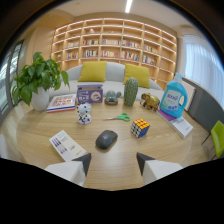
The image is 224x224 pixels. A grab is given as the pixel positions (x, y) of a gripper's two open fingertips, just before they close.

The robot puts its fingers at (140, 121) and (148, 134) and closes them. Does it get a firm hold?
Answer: Yes

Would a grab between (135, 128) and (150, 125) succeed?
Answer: No

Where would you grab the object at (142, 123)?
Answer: [[131, 124], [149, 131]]

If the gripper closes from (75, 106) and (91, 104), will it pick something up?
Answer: No

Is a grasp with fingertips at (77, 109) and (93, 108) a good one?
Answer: Yes

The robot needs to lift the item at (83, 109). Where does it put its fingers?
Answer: [[74, 110], [93, 110]]

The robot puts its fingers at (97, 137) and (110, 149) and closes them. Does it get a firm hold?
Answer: Yes

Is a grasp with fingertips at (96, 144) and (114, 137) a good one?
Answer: No

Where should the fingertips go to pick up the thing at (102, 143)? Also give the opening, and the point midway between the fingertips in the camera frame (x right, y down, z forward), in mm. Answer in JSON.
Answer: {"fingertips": [[95, 138], [119, 140]], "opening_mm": 88, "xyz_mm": [-18, 102, 312]}

